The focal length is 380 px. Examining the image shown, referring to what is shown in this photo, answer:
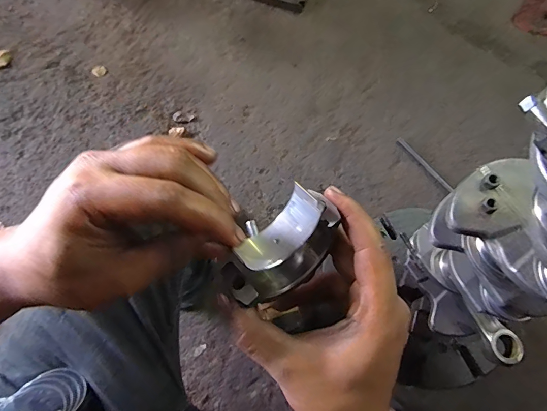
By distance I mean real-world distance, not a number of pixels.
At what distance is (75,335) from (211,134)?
69.9cm

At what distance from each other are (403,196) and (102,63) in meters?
0.911

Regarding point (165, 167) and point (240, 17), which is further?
point (240, 17)

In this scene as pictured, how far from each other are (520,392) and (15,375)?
0.910m

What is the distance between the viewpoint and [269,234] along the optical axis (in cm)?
23.7

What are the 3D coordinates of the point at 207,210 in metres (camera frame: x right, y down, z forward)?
(-0.033, 0.003, 0.194)

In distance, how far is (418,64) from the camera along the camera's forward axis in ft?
3.656

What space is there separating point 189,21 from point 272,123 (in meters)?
0.451

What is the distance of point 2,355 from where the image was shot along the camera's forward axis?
0.434 meters

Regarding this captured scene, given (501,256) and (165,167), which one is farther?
(501,256)

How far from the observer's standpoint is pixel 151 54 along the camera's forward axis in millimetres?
1118

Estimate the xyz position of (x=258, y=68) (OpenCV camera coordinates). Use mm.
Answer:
(-42, -400, 1110)

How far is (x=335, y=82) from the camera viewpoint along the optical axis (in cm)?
107.7

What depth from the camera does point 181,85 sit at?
1.066 metres

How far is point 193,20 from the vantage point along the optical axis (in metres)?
1.172

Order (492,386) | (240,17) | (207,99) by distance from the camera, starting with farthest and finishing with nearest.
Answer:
(240,17) > (207,99) > (492,386)

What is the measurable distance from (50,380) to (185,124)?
0.750 meters

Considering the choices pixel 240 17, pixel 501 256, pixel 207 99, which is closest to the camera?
pixel 501 256

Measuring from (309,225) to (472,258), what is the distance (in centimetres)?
27.2

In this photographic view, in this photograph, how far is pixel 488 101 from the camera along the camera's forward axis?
104.5 centimetres

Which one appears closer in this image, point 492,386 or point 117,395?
point 117,395

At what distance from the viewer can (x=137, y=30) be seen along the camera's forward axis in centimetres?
115.6

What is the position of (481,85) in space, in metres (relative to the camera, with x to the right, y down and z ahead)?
(0.596, -0.344, 1.074)
